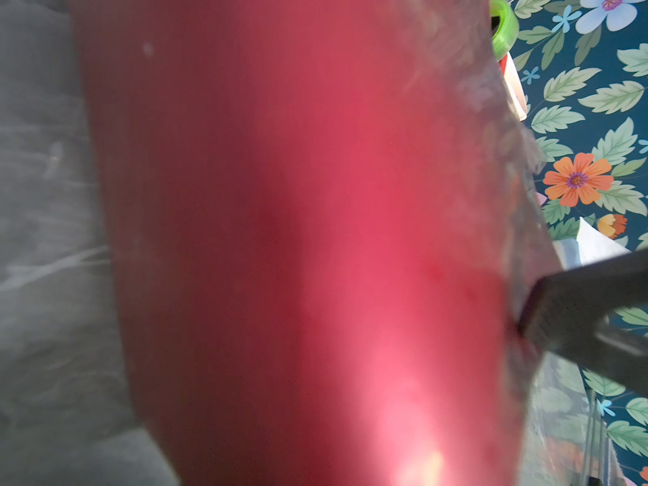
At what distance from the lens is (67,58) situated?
0.256 feet

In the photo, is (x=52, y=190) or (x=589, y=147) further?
(x=589, y=147)

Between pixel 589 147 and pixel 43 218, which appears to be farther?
pixel 589 147

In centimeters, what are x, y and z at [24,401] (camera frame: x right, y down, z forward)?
(-7.2, 3.6, 5.7)

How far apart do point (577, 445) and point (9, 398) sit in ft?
1.844

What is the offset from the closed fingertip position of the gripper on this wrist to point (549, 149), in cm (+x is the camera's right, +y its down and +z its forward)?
(44.4, -22.1, 48.4)

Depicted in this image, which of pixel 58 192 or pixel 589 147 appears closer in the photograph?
pixel 58 192

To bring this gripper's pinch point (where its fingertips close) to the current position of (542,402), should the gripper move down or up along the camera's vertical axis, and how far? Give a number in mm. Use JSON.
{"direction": "down", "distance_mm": 115}

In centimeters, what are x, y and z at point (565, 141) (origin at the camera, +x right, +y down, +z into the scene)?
(44.9, -17.7, 56.2)

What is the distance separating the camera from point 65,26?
80 millimetres

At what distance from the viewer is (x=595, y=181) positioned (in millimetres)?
543

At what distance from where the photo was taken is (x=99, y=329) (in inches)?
2.76

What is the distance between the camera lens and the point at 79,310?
6.8cm

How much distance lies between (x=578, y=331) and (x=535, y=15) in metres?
0.748

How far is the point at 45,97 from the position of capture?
7.2 centimetres

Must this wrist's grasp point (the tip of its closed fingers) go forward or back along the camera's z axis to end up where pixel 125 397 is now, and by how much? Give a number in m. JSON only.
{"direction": "back", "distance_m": 0.022}

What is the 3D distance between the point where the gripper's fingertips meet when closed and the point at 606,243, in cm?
56.2

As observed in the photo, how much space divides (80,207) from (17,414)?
0.165 ft

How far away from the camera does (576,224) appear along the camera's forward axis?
0.562 m

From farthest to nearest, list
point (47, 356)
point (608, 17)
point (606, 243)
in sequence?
point (608, 17)
point (606, 243)
point (47, 356)

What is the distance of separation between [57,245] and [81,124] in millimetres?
37

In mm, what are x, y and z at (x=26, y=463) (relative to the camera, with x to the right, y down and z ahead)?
(-69, 48, 55)

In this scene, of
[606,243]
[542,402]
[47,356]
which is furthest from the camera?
[606,243]

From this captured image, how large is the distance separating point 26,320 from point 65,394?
20mm

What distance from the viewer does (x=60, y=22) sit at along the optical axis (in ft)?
0.259

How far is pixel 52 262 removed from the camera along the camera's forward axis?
0.066m
